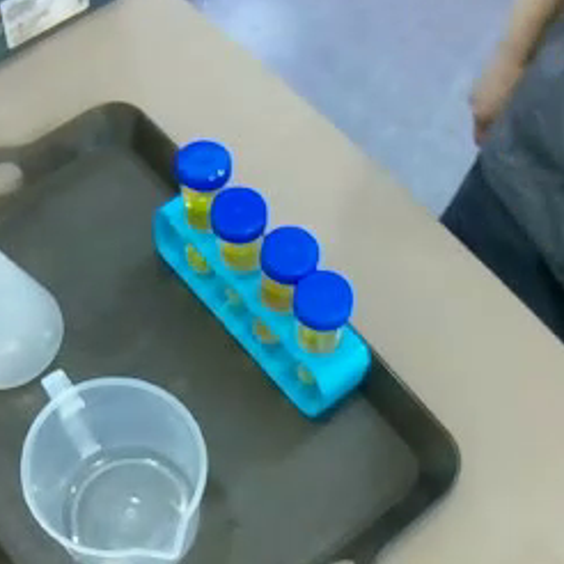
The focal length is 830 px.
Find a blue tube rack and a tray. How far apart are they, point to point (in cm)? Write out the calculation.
Blue tube rack: at (312, 381), depth ≈ 50.8 cm
Tray: at (308, 496), depth ≈ 53.0 cm
Difference across the image ≈ 7.4 cm
Depth difference = 53.0 − 50.8 = 2.2 cm
Distance = √(difference across the image² + depth difference²) = √(7.4² + 2.2²) = 7.7 cm
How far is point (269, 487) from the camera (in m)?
0.53
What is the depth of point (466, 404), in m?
0.56
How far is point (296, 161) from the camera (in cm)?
63.6
